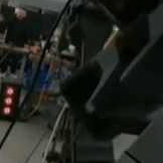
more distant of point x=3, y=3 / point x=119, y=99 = point x=3, y=3
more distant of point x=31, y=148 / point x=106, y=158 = point x=31, y=148
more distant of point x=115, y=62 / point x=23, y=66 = point x=23, y=66
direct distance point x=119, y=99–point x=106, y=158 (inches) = 12.9
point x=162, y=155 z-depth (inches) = 2.9
